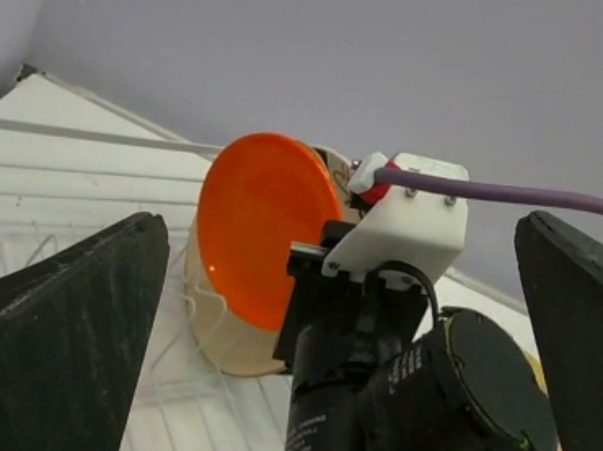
Based on the image, should the gripper go right or left to steer clear of the orange plate located at (269, 196)? Return JSON.
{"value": "right"}
If the tan plate located at (240, 349) were moved to the right, would it end up farther from the gripper? Return JSON.
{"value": false}
quick one: in the image, would the tan plate located at (240, 349) go down or up to get to the orange plate located at (269, 196)? Return JSON.
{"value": "up"}
